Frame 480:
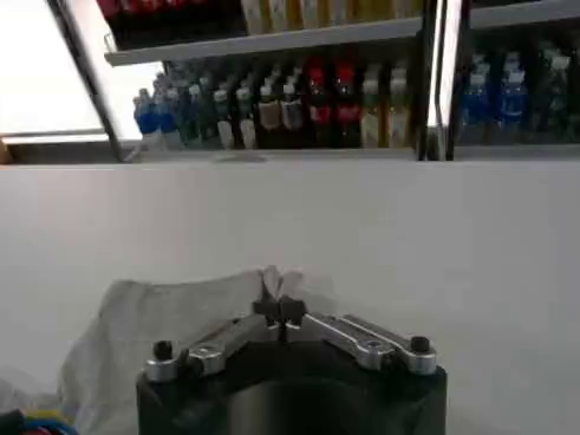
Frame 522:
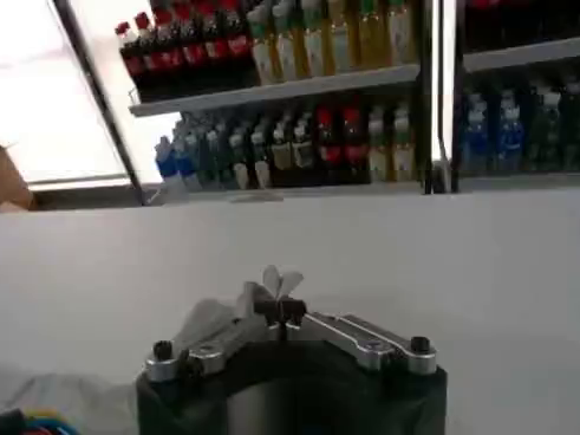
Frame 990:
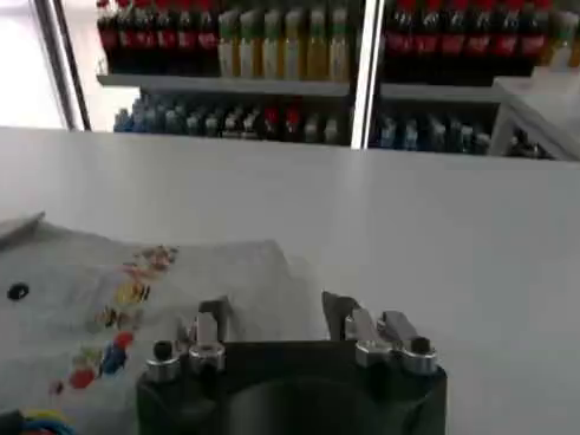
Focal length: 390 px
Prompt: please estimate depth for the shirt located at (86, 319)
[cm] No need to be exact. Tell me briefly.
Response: Approximately 22 centimetres.

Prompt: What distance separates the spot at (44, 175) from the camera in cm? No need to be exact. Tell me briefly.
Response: Close to 50 centimetres.

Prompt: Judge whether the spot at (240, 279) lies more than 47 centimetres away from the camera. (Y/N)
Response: N

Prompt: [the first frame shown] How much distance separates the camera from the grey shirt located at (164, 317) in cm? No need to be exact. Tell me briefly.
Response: Looks like 23 centimetres.

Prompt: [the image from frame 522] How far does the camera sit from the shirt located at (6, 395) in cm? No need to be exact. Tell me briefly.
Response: Around 26 centimetres.

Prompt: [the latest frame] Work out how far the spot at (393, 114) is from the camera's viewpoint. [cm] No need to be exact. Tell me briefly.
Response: I'd estimate 143 centimetres.

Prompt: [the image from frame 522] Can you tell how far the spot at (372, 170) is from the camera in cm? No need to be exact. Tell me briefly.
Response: 116 centimetres or so.

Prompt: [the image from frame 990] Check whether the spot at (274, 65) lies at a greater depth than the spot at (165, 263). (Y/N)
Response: Y

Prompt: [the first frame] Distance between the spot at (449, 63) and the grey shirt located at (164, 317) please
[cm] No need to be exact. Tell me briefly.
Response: Somewhere around 86 centimetres.

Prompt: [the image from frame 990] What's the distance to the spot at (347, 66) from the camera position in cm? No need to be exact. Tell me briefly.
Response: Somewhere near 124 centimetres.

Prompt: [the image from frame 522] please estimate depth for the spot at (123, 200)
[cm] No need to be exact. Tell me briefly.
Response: That's 240 centimetres.

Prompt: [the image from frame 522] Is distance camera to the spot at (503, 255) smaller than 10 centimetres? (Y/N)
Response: N

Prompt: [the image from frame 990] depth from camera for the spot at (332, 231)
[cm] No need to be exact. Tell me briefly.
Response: I'd say 39 centimetres.

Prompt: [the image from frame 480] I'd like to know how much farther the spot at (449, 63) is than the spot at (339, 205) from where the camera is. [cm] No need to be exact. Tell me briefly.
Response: About 58 centimetres further away.

